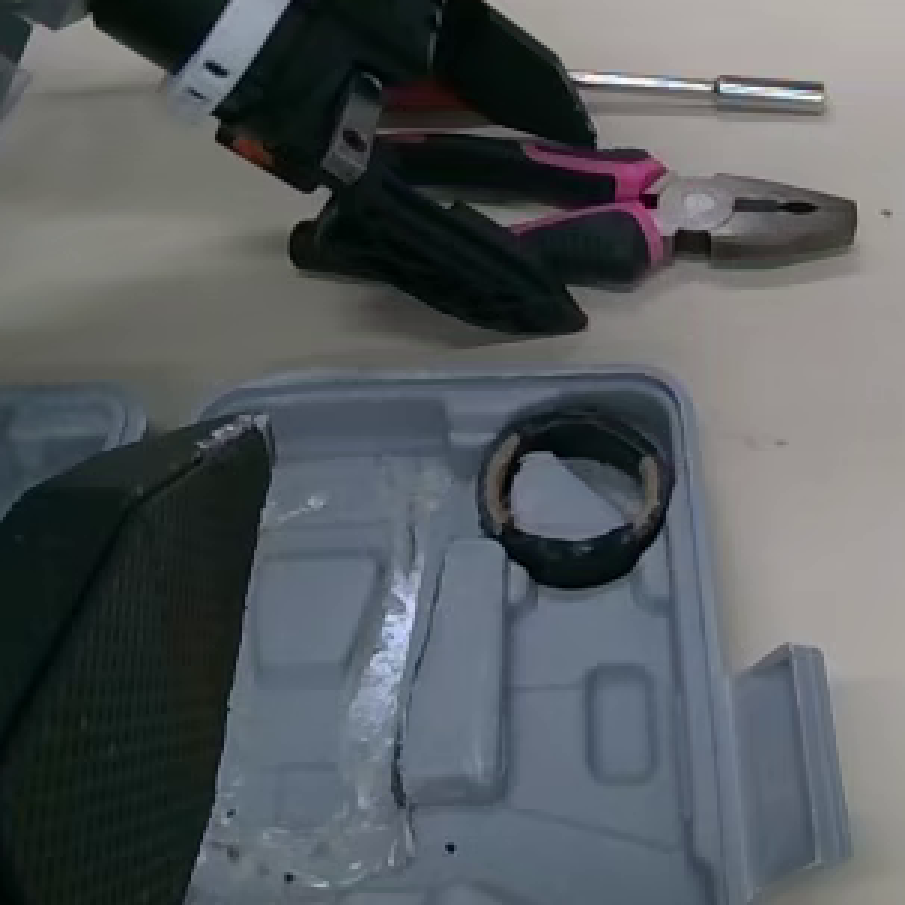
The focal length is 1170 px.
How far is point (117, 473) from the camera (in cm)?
7.9
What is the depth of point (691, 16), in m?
0.41
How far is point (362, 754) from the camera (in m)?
0.24
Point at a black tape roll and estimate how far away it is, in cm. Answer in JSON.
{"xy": [565, 434], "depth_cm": 27.9}
